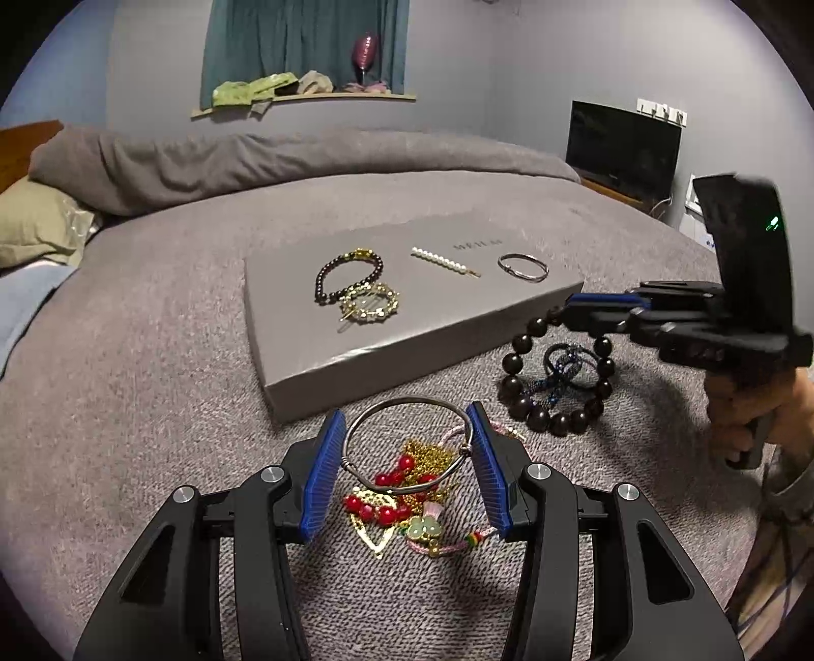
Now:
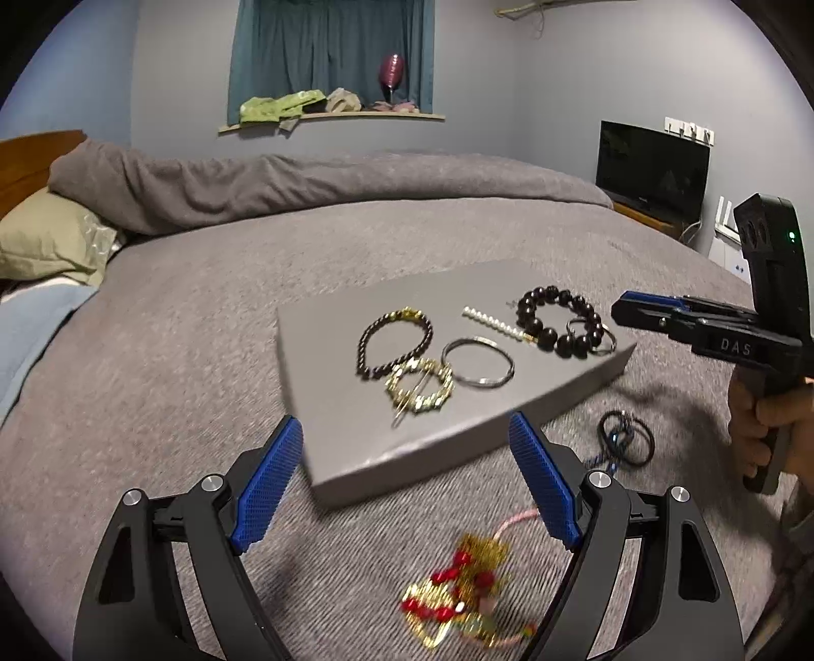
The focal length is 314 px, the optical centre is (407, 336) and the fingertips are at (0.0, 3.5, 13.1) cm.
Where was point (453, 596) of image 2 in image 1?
[398, 501]
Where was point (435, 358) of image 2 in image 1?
[384, 283]
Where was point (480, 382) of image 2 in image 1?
[424, 301]
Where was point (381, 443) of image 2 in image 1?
[331, 350]
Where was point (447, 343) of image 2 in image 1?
[396, 276]
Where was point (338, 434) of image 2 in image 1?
[292, 347]
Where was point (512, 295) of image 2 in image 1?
[459, 240]
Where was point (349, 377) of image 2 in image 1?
[308, 303]
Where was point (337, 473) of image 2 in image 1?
[287, 376]
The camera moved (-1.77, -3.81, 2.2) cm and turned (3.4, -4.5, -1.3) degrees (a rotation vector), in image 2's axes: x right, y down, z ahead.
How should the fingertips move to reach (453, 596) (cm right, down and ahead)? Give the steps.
Same point in image 1: (398, 501)
Lens distortion: too large to triangulate
Estimated depth ≈ 11.2 cm
Right of the camera ≈ 2.3 cm
Down from the camera ≈ 12.6 cm
From the fingertips = (right, down, depth) - fingertips = (2.3, 12.6, 11.2) - (0.0, 3.5, 13.1) = (2.3, 9.1, -1.9) cm
Between the fingers? no
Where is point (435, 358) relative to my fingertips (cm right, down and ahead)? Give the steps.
Same point in image 1: (384, 283)
Lens distortion: small
With the camera's turn undone = (384, 283) rotated by (-3.4, 4.5, 1.3) degrees = (410, 302)
Disparity in y = 302 - 358 = -56 px
Pixels from centre = 302 - 336 = -34 px
Depth = (focal length × move down - pixels from centre × move ahead) / disparity = (314 × (-3.81) - (-34) × 2.2) / (-56) = (-1196.34 - (-74.8)) / (-56) = -1121.54 / (-56) = 20.0 cm
Right of the camera = (x - centre x) × depth / focal length = (435 - 407) × 20.0 / 314 = 1.8 cm
Down from the camera = (y - centre y) × depth / focal length = (358 - 336) × 20.0 / 314 = 1.4 cm
From the fingertips = (right, down, depth) - fingertips = (1.8, 1.4, 20.0) - (0.0, 3.5, 13.1) = (1.8, -2.1, 6.9) cm
Between the fingers? no
